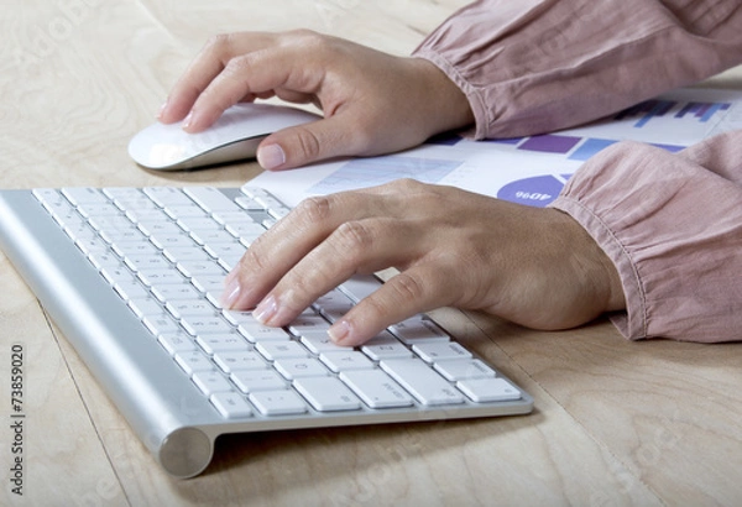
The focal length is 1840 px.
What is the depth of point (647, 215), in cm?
81.8
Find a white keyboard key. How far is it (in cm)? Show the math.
Location: (422, 381)
Edges: (381, 361), (463, 402)
Size in the image = sqrt((463 - 381)**2 + (402 - 361)**2) = 92 px
Actual size ~ 3.6 cm
Distance from the camera = focal length * actual size / size in the image = 1840 * 3.6 / 92 = 72.0 cm
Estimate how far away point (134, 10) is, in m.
1.27
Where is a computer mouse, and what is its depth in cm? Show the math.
Location: (215, 137)
Edges: (131, 157), (317, 115)
Size in the image = sqrt((317 - 131)**2 + (157 - 115)**2) = 191 px
Actual size ~ 10.1 cm
Distance from the camera = focal length * actual size / size in the image = 1840 * 10.1 / 191 = 97.3 cm
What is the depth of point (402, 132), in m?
1.00
